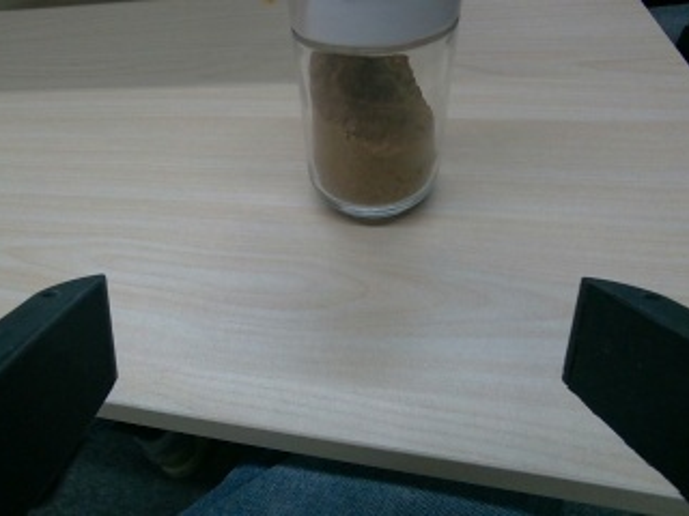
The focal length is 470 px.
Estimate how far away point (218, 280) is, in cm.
18.9
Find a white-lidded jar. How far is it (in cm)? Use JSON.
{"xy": [373, 44], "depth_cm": 14.6}
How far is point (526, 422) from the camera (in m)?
0.135
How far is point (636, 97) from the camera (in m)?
0.240
